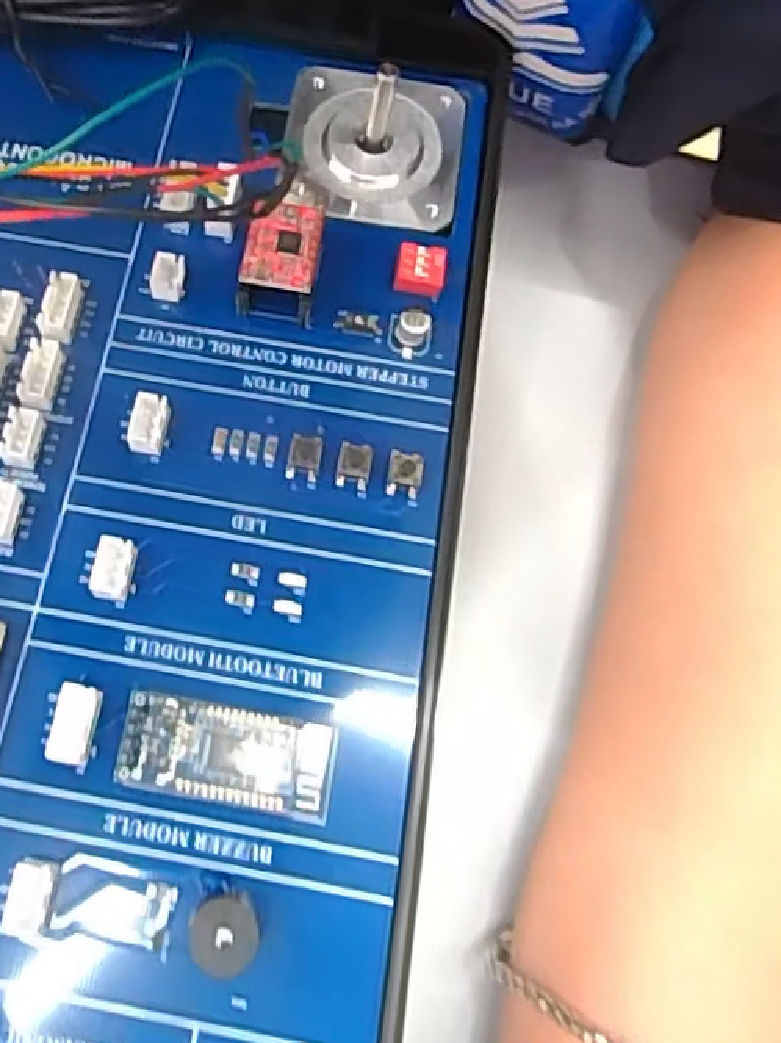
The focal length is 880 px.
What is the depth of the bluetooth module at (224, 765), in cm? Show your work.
Opposite edges: (121, 736), (330, 776)
Real span ≈ 3.9 cm
Span in the image = √((330 − 121)² + (776 − 736)²) = 213 px
Depth = focal length × real span ÷ span in the image = 880 × 3.9 ÷ 213 = 16.1 cm
